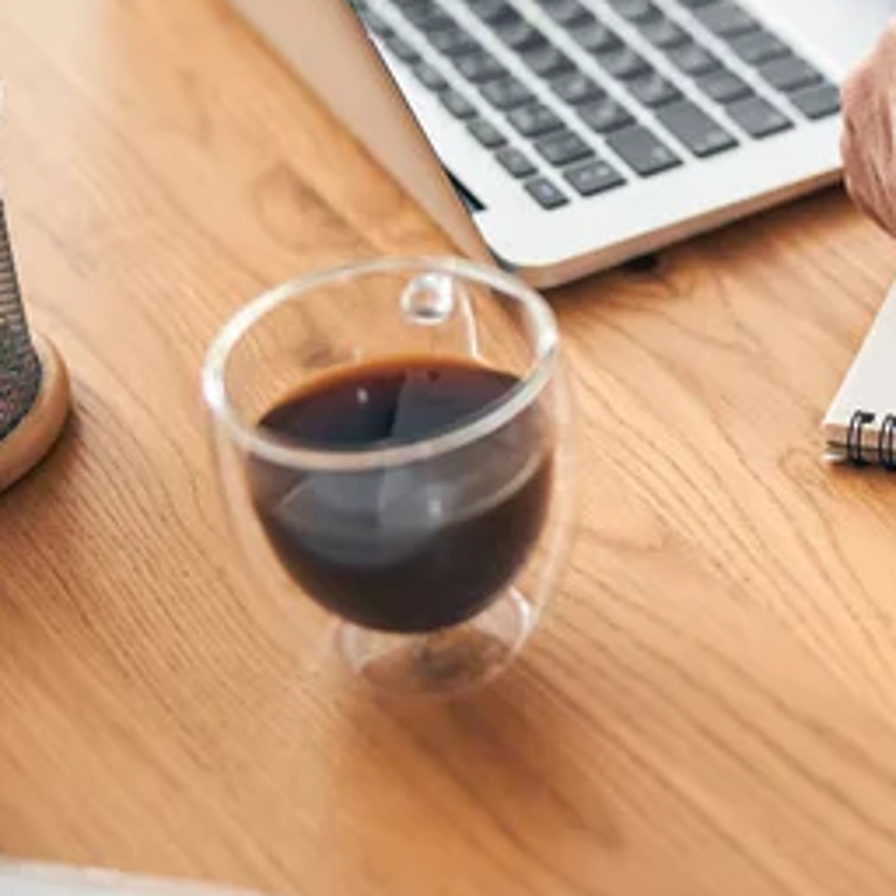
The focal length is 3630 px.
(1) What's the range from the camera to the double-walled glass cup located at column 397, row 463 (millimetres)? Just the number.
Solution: 924
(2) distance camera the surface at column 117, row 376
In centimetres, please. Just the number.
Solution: 111.0
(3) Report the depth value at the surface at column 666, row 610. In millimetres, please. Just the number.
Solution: 1012
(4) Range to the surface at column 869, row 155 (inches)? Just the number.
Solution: 43.9
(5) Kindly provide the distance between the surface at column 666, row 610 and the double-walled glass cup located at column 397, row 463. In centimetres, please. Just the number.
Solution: 11.6
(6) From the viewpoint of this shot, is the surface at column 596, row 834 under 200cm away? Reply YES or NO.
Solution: YES
